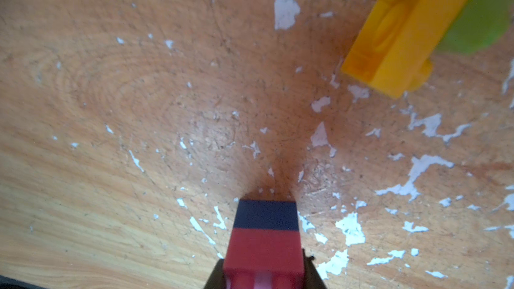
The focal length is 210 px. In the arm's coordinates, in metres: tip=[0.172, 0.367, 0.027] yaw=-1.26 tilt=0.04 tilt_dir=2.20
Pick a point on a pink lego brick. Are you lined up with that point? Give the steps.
Pink lego brick: pixel (264, 259)
Where the gripper would land: (266, 270)
Error right in the image ≈ 0.000 m
Error up in the image ≈ 0.019 m
Image right, in the arm's axes = (cos(yaw), sin(yaw)) = (cos(-1.26), sin(-1.26)) = (0.306, -0.952)
Image up, in the arm's axes = (-sin(yaw), cos(yaw)) = (0.952, 0.306)
Move = error right × image right + error up × image up = 0.000 × (0.306, -0.952) + 0.019 × (0.952, 0.306) = (0.018, 0.006) m
Target = tip + move = (0.172, 0.367) + (0.018, 0.006) = (0.190, 0.373) m
Distance to move = √(0.018² + 0.006²) = 0.019 m
Lined up (within 0.02 m)? 0.019 < 0.02, so yes
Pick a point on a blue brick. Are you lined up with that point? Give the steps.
Blue brick: pixel (265, 215)
Where the gripper would land: (266, 270)
Error right in the image ≈ -0.002 m
Error up in the image ≈ 0.021 m
Image right, in the arm's axes = (cos(yaw), sin(yaw)) = (cos(-1.26), sin(-1.26)) = (0.306, -0.952)
Image up, in the arm's axes = (-sin(yaw), cos(yaw)) = (0.952, 0.306)
Move = error right × image right + error up × image up = -0.002 × (0.306, -0.952) + 0.021 × (0.952, 0.306) = (0.019, 0.008) m
Target = tip + move = (0.172, 0.367) + (0.019, 0.008) = (0.191, 0.375) m
Distance to move = √(0.019² + 0.008²) = 0.021 m
Lined up (within 0.02 m)? 0.021 ≥ 0.02, so no
